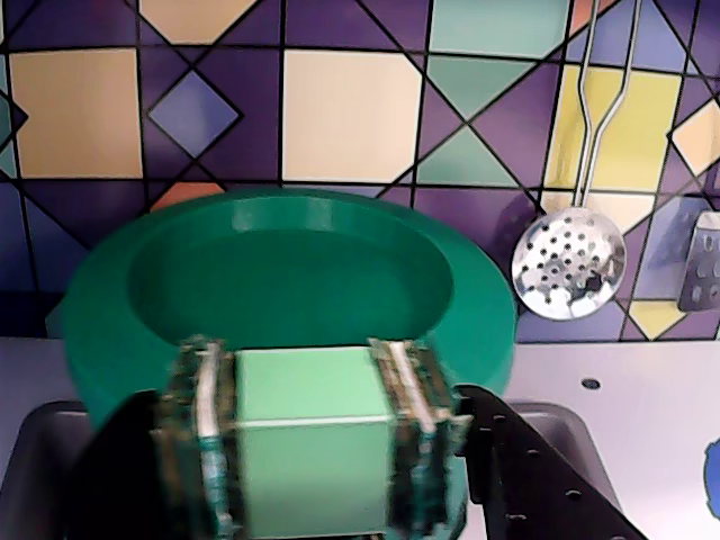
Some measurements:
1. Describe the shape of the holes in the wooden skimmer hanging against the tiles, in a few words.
Round, but the skimmer is metal.
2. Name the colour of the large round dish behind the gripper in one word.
Green
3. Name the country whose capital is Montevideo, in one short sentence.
Montevideo is the capital of Uruguay.
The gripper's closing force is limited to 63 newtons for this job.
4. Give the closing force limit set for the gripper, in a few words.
63 newtons
5. Give me the depth of the slotted spoon at 568,264. I need it in cm.
33.9 cm.
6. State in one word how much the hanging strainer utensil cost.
Unknown
7. From this vantage point, how far off is pixel 219,185, in cm?
32.4 cm.
